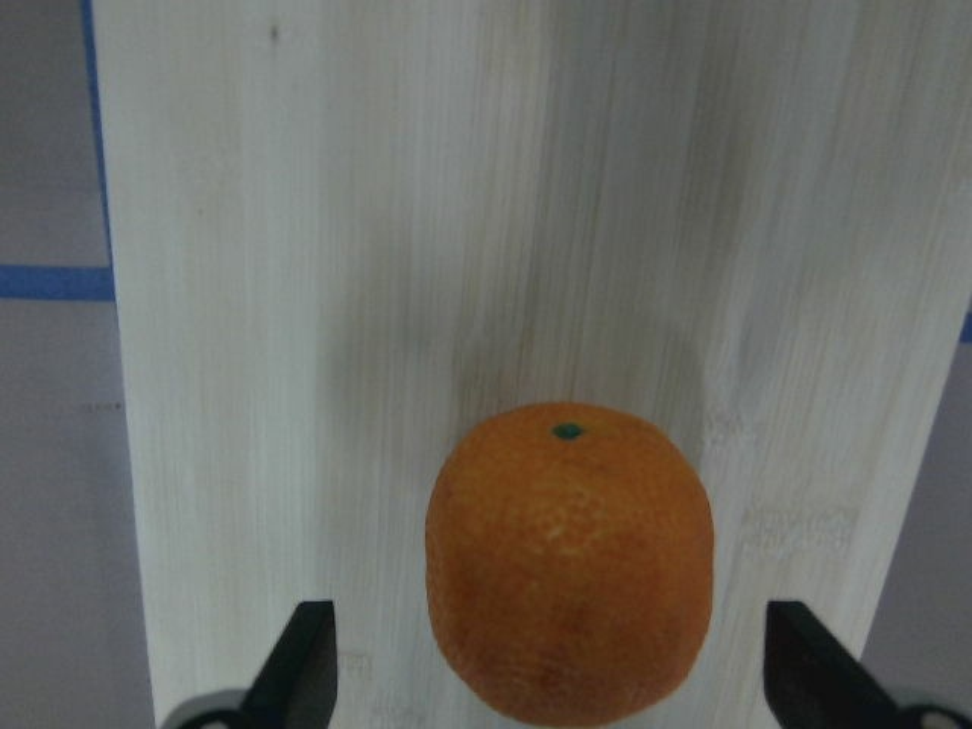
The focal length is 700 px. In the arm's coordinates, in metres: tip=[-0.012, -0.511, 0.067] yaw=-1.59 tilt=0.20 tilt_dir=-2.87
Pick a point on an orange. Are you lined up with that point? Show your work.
Orange: pixel (568, 520)
Going straight down, the gripper lands at: (544, 619)
Offset right in the image: about 0.004 m
Offset up in the image: about 0.027 m
Image right, in the arm's axes = (cos(yaw), sin(yaw)) = (cos(-1.59), sin(-1.59)) = (-0.019, -1.000)
Image up, in the arm's axes = (-sin(yaw), cos(yaw)) = (1.000, -0.019)
Move = offset right * image right + offset up * image up = 0.004 * (-0.019, -1.000) + 0.027 * (1.000, -0.019) = (0.027, -0.005) m
Goal = tip + move = (-0.012, -0.511) + (0.027, -0.005) = (0.015, -0.516) m
Length of the move = sqrt(0.027^2 + (-0.005)^2) = 0.027 m
Lined up (within 0.02 m)? 0.027 >= 0.02, so no
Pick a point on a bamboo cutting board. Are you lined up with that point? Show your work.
Bamboo cutting board: pixel (403, 220)
Going straight down, the gripper lands at: (544, 619)
Offset right in the image: about -0.031 m
Offset up in the image: about 0.084 m
Image right, in the arm's axes = (cos(yaw), sin(yaw)) = (cos(-1.59), sin(-1.59)) = (-0.019, -1.000)
Image up, in the arm's axes = (-sin(yaw), cos(yaw)) = (1.000, -0.019)
Move = offset right * image right + offset up * image up = -0.031 * (-0.019, -1.000) + 0.084 * (1.000, -0.019) = (0.085, 0.029) m
Goal = tip + move = (-0.012, -0.511) + (0.085, 0.029) = (0.073, -0.482) m
Length of the move = sqrt(0.085^2 + 0.029^2) = 0.090 m
Lined up (within 0.02 m)? 0.090 >= 0.02, so no
